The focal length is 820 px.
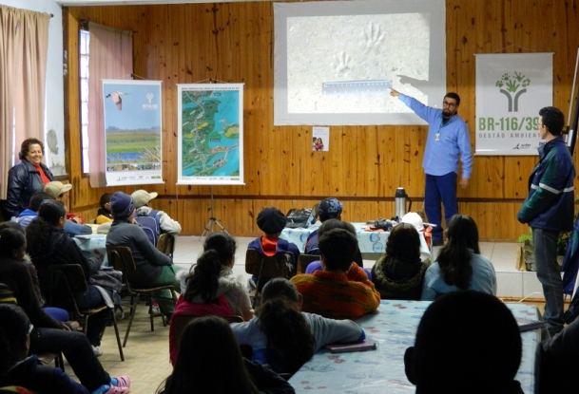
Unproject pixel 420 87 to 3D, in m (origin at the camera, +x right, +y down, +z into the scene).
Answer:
(1.46, -1.22, 9.12)

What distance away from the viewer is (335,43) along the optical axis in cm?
935

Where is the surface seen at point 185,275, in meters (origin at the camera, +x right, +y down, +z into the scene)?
(-0.50, 0.38, 3.95)

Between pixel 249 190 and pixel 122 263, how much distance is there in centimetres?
438

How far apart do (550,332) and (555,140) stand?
4.10 ft

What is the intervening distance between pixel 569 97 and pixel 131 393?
6223mm

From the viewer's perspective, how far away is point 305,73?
9.45 m

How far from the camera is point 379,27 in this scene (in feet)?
30.3

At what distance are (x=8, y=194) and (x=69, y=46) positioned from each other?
6.72 feet

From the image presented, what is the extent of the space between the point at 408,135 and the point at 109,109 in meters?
3.33

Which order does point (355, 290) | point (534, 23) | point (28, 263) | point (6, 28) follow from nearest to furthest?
point (355, 290) < point (28, 263) < point (6, 28) < point (534, 23)

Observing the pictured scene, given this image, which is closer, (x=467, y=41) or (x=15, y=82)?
(x=15, y=82)

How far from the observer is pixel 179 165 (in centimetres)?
940

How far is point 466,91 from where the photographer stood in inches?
354

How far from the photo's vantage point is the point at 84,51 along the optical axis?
9008 mm

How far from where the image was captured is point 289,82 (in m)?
9.48

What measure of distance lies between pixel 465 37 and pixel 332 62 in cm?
152

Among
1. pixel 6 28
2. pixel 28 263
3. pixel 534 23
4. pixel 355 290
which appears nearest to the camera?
pixel 355 290

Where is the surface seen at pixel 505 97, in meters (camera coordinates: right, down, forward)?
(2.36, -1.09, 8.92)

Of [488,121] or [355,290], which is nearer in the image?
[355,290]

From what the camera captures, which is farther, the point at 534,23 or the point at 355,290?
the point at 534,23

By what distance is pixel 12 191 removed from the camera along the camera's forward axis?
287 inches

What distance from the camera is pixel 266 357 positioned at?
295 cm
